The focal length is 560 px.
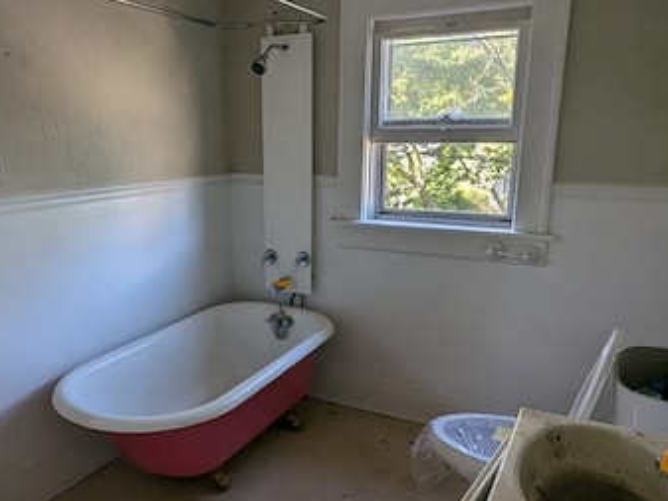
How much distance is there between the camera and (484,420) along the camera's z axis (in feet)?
7.05

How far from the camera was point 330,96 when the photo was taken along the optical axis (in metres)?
2.80

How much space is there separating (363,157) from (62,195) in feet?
4.56

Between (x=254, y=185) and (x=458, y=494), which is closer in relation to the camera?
(x=458, y=494)

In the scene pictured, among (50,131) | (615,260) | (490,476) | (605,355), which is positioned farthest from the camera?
(615,260)

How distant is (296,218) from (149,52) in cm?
106

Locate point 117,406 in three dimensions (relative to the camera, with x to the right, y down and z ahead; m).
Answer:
(-0.95, 0.68, 2.31)

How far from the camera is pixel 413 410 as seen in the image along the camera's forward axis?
291cm

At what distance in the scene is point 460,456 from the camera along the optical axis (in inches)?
72.1

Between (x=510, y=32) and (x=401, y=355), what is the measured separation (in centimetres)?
155

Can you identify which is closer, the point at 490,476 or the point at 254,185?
the point at 490,476

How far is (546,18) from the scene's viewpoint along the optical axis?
7.84 ft

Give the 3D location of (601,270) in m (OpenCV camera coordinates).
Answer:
(1.12, 0.09, 2.48)

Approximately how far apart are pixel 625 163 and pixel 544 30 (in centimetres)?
62

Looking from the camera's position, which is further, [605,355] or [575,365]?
[575,365]

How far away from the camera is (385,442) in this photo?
270 cm

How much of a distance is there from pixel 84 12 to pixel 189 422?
5.35ft

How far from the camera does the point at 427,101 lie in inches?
105

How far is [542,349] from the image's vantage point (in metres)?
2.63

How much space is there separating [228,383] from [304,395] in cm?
44

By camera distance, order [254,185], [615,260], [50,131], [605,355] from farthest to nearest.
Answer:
[254,185]
[615,260]
[50,131]
[605,355]

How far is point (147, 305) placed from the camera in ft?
8.71

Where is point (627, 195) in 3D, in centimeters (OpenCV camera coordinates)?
(116, -21, 239)
